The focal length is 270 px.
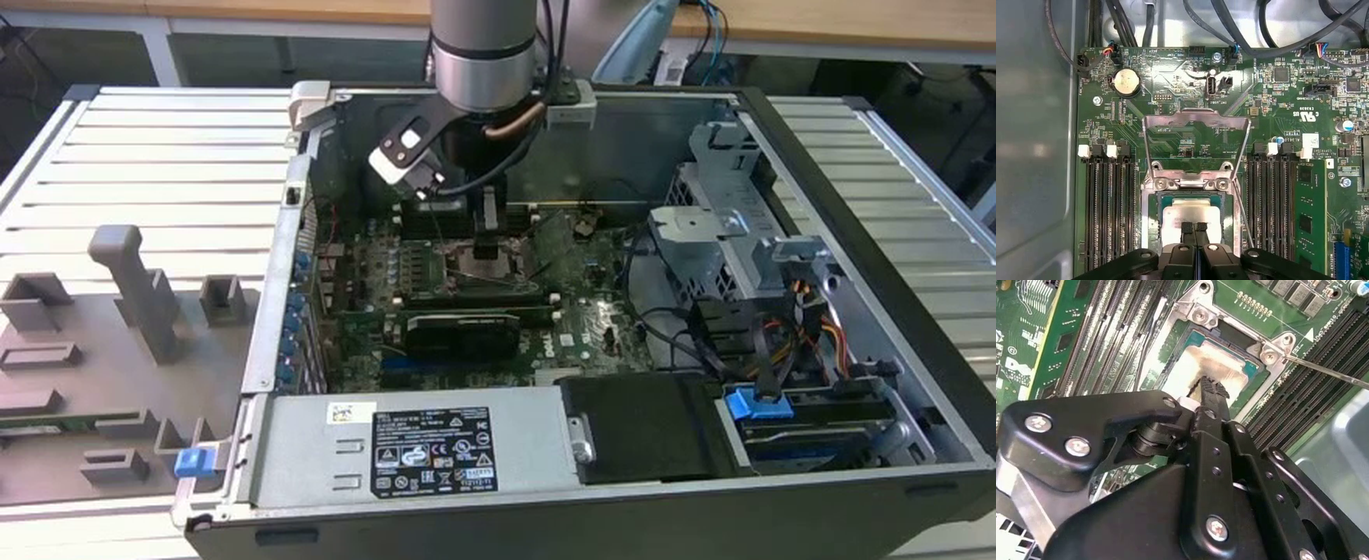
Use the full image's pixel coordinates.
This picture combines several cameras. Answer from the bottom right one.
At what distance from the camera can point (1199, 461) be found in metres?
0.082

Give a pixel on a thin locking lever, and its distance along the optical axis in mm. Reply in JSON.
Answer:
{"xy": [1342, 378], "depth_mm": 159}

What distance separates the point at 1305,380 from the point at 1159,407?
10.6 cm

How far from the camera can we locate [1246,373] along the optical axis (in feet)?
0.527

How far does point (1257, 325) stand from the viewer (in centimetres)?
14.9

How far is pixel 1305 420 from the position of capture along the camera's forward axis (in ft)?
0.601

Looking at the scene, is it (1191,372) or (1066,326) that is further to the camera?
(1191,372)

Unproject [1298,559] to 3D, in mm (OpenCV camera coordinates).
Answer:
(28, 33, 65)

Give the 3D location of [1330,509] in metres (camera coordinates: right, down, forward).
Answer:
(0.054, 0.033, 0.098)

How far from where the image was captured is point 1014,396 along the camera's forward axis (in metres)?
0.183

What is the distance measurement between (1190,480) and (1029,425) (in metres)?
0.044

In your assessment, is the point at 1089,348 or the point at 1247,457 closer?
the point at 1247,457

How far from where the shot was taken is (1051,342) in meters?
0.131

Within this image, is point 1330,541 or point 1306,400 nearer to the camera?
point 1330,541

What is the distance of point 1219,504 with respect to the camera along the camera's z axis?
70 millimetres

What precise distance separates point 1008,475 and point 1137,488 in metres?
0.033

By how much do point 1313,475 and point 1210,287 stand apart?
13.5 cm

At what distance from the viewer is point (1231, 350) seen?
6.07 inches
